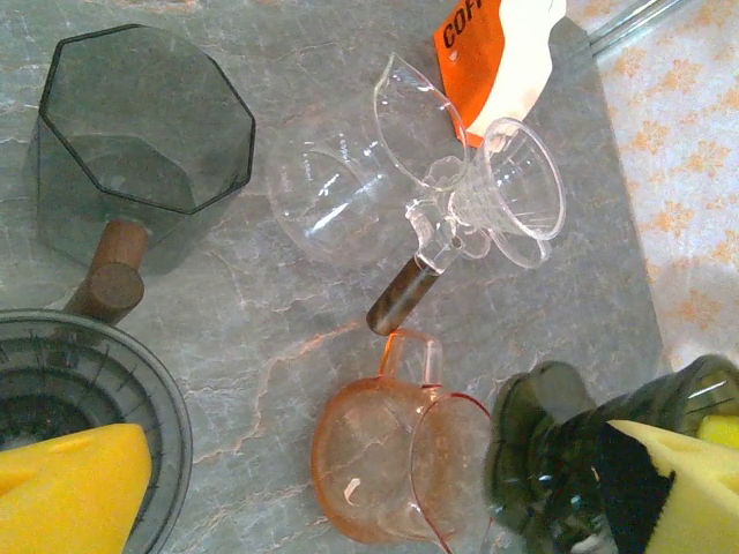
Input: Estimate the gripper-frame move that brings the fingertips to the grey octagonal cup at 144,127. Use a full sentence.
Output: The fingertips will meet the grey octagonal cup at 144,127 after a gripper-frame move of 9.0 cm to the left, 4.8 cm up and 11.8 cm forward.
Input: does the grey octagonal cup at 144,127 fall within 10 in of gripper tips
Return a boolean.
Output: true
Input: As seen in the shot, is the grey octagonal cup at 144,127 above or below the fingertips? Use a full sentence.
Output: In the shot, the grey octagonal cup at 144,127 is above the fingertips.
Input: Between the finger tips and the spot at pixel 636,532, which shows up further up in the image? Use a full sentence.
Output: In the image, the finger tips appear further up.
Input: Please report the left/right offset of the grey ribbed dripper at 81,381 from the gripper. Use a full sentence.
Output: Lining my fingers up with the grey ribbed dripper at 81,381 takes a sideways move of 11.7 cm to the left.
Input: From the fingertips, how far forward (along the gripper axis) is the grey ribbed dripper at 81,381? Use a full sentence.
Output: In the pointing direction, the distance still to close between the jaws and the grey ribbed dripper at 81,381 is 7.5 cm.
